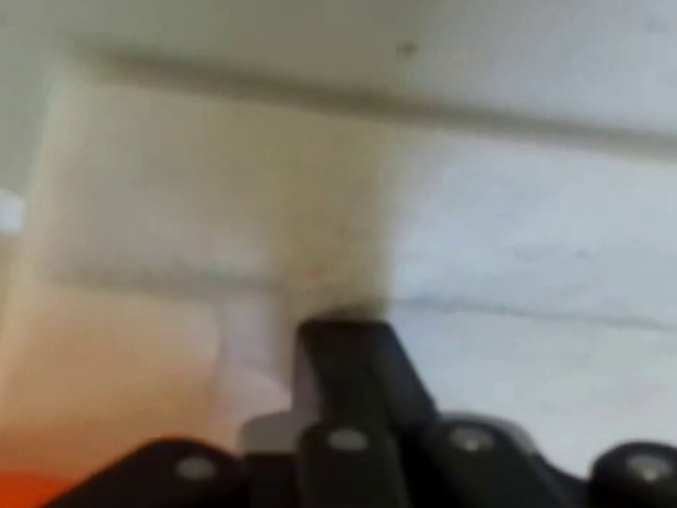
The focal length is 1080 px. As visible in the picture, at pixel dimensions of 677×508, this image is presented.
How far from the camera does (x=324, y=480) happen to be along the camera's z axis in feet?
0.390

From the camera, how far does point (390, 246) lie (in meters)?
0.165

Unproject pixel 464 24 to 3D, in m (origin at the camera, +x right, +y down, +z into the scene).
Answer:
(0.016, -0.030, 0.146)

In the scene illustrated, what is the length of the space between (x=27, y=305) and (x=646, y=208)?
0.096m

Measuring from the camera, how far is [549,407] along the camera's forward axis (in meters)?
0.201

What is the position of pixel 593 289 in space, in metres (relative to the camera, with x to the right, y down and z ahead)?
(0.040, 0.006, 0.185)

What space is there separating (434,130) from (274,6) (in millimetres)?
31

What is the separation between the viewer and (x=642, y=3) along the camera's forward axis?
153 mm

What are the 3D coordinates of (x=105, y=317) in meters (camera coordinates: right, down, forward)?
(-0.035, 0.009, 0.157)

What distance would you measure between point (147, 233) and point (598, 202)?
69mm

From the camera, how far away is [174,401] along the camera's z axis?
0.171 meters

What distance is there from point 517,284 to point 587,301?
1.5 cm

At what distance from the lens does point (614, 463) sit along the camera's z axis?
12.9cm

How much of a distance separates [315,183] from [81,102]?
0.036 metres

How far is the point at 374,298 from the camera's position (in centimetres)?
17.1

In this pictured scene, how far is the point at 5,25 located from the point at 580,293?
0.103 metres

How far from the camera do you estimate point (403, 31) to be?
5.66 inches

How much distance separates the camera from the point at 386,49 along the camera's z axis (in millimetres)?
144
